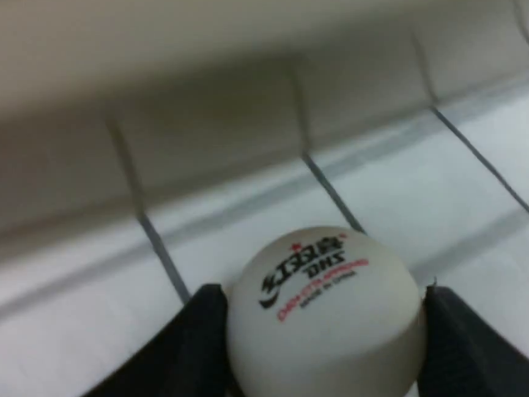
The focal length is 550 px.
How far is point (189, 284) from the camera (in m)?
0.131
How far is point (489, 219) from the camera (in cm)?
15.6
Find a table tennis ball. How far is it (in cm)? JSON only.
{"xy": [325, 321], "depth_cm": 9.1}
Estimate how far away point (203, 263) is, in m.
0.134
